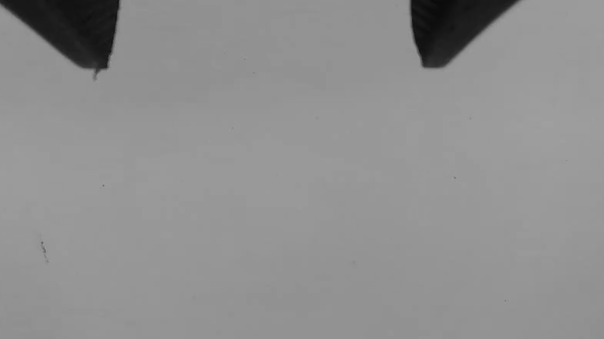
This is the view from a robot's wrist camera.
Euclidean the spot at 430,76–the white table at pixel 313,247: 123 millimetres.
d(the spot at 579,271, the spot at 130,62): 310 millimetres.
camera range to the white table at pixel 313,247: 384 millimetres.
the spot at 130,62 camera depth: 282 millimetres.
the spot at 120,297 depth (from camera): 389 millimetres.
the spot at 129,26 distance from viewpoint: 271 millimetres.
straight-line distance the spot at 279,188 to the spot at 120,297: 119 millimetres.
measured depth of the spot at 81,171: 319 millimetres.
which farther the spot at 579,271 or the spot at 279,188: The spot at 579,271.
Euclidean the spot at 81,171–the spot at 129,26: 83 millimetres.
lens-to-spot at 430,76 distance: 310 millimetres.
